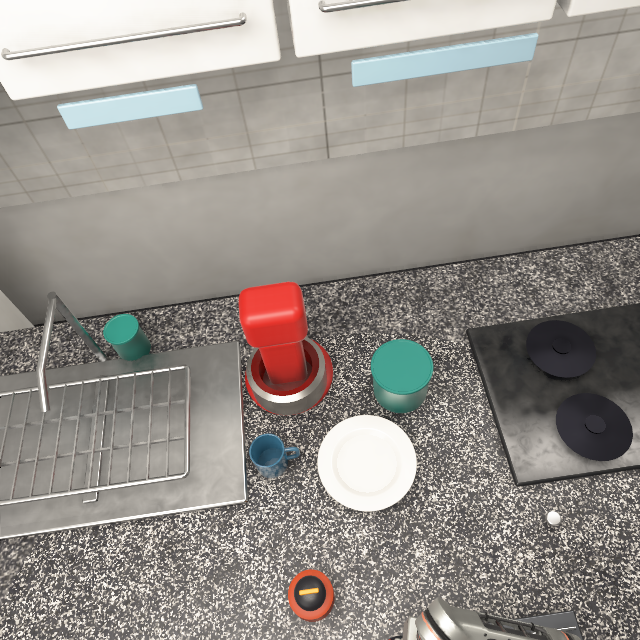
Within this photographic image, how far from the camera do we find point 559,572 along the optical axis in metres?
1.320

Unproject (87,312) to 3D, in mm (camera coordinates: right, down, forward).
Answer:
(-1229, -40, 2990)

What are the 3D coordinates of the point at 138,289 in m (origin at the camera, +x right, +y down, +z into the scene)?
(-0.926, -0.156, 2.886)

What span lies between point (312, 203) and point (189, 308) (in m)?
0.942

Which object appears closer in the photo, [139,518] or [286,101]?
[139,518]

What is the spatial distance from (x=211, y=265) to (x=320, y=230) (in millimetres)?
573

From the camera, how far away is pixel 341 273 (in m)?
2.982

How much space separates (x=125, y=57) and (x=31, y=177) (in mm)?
1271

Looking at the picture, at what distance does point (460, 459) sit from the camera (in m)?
1.486

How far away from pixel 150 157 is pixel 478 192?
4.761 ft

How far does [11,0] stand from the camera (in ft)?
3.340

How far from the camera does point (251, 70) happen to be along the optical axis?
192.4 centimetres

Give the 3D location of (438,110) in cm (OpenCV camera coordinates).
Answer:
(45.1, -79.7, 215.2)

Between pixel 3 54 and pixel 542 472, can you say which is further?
pixel 542 472

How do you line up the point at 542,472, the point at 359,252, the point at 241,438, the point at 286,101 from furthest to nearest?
the point at 359,252
the point at 286,101
the point at 241,438
the point at 542,472

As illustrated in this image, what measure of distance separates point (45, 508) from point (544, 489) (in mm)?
1293

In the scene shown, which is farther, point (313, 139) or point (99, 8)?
point (313, 139)

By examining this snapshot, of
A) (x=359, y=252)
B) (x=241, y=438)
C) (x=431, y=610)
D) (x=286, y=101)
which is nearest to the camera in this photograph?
(x=431, y=610)

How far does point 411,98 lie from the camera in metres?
2.093

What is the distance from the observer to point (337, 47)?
45.95 inches

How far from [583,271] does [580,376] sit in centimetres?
39.1

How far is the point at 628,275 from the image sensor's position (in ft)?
5.779

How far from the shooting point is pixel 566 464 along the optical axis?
1441 mm
